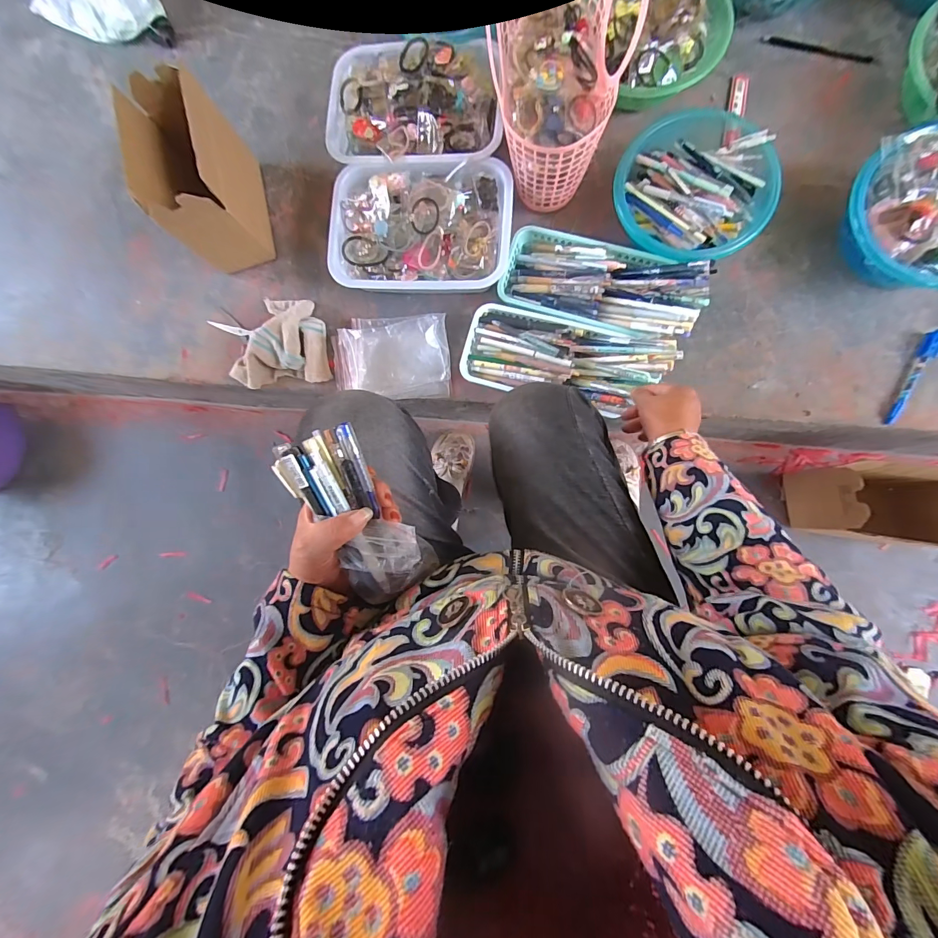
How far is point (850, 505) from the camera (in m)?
0.63
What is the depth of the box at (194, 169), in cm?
64.4
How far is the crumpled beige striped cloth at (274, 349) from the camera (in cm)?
69.3
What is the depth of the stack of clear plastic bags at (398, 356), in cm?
67.8
